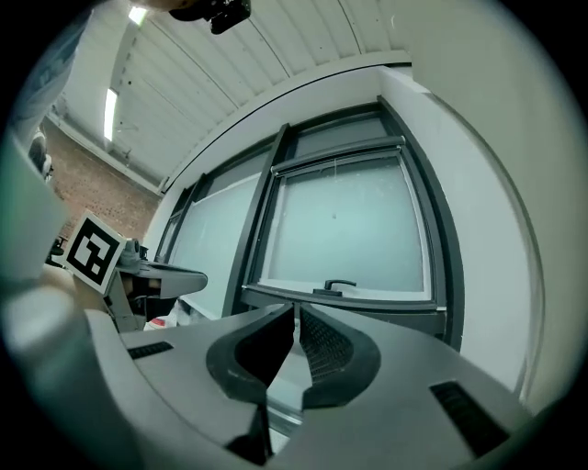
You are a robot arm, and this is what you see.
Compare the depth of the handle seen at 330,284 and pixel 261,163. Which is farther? Pixel 261,163.
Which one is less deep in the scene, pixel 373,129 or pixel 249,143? Pixel 373,129.
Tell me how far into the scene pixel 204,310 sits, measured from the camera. Around 82.5 centimeters.
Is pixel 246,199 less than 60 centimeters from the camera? No.
